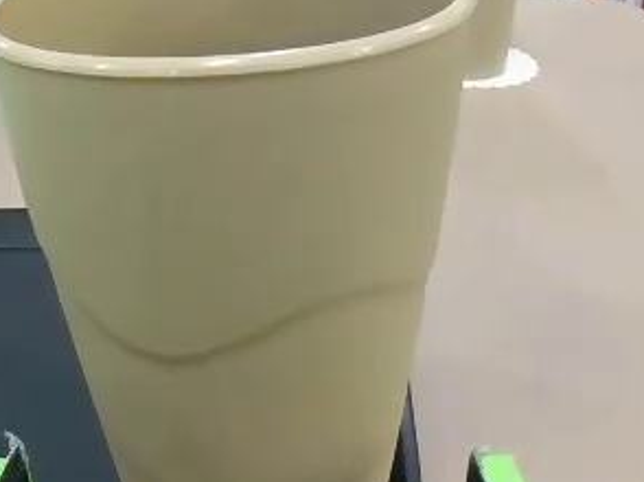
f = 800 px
Distance from the point at (9, 180) to the point at (3, 285)? Measure in mm. Tell me briefly.
Roughly 104 millimeters.
Camera distance of the point at (358, 145)? Measure in mm. Tell me briefly.
That's 109 millimeters.
Tell me how far into the scene the point at (202, 316) sits, measured from the camera. Measure in mm. Tell me briefly.
121 millimeters or so.
distance camera the point at (134, 283)
Measure in mm. Tell me briefly.
Close to 119 millimeters.
How far away does the point at (3, 285) sit from the point where this was shot? Measure in mm. Tell me briefly.
The point at (3, 285) sits about 312 millimeters away.
